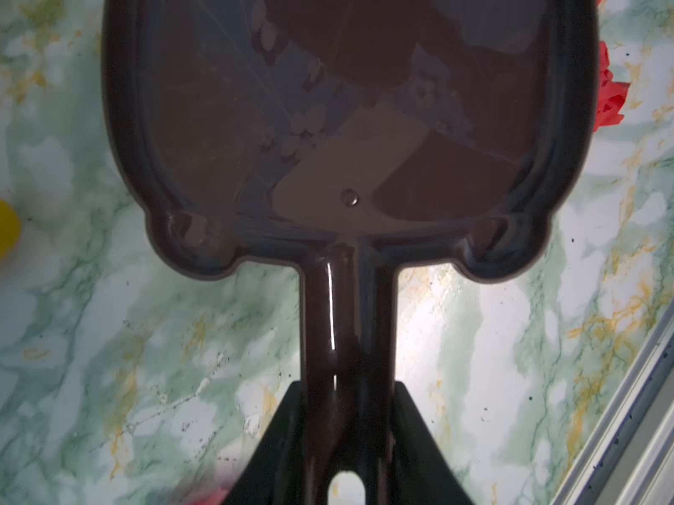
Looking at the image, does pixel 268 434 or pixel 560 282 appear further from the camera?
pixel 560 282

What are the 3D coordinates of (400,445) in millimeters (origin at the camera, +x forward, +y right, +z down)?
(71, 16, 44)

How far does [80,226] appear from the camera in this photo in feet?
0.507

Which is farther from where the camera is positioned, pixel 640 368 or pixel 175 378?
pixel 640 368

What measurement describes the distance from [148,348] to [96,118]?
0.120 m

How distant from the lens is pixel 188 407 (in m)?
0.169

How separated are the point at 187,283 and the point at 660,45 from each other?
349 mm

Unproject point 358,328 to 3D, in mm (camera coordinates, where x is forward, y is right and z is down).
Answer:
(87, 7, 21)

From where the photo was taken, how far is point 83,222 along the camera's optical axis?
0.155m

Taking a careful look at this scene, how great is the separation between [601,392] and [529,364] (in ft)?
0.199

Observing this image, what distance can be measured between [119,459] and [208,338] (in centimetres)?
7.7

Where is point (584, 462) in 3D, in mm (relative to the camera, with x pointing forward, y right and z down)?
(213, 183, 145)

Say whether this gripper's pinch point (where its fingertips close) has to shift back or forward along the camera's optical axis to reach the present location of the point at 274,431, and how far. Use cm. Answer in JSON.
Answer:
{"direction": "back", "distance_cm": 2.8}

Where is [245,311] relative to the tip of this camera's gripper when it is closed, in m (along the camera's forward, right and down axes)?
(0.071, -0.055, -0.013)

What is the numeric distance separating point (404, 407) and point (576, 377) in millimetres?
194

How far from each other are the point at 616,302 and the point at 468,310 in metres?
0.112

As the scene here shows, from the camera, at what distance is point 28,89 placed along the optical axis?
0.147 m

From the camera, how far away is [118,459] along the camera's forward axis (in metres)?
0.168

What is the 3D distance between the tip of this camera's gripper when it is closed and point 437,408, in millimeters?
119

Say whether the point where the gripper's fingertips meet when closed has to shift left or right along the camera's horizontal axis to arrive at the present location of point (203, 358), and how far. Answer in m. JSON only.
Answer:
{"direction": "left", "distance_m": 0.078}

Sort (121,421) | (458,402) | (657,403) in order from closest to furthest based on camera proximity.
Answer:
(121,421) < (458,402) < (657,403)

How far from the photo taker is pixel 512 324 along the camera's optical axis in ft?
0.614

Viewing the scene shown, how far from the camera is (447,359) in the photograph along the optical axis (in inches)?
7.25

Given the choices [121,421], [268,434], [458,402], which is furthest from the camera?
[458,402]

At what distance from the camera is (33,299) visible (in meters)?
0.156

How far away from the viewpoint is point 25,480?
6.43 inches
